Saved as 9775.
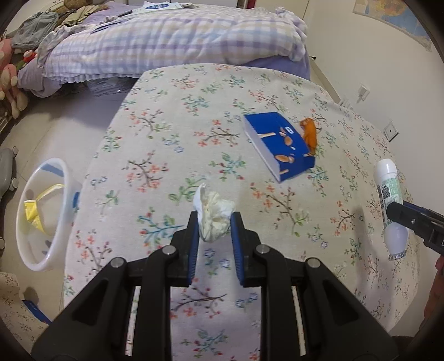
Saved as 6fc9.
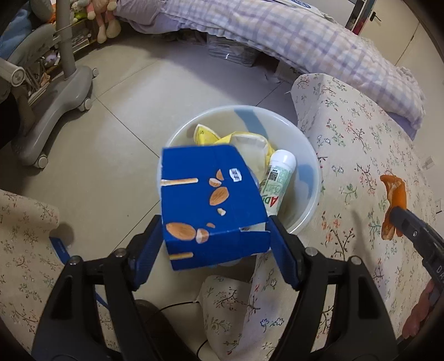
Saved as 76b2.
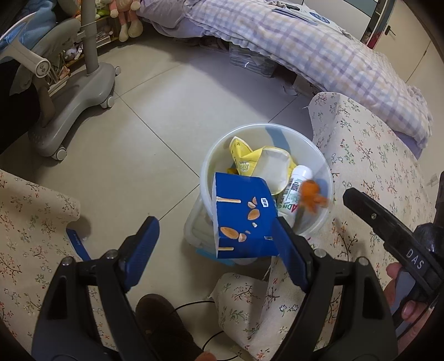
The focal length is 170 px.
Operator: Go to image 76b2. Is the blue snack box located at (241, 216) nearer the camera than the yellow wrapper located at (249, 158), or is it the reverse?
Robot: The blue snack box.
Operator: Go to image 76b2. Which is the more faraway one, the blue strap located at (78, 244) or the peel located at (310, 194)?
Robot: The blue strap.
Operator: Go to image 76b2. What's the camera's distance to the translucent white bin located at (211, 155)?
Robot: 23.1cm.
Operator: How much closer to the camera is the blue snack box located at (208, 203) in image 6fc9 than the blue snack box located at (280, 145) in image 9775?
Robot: 9.4cm.
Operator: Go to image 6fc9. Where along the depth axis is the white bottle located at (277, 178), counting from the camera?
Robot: 19.6cm.
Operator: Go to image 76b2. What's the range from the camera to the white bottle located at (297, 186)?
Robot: 22.7cm.
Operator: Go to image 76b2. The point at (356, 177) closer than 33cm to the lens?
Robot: Yes.
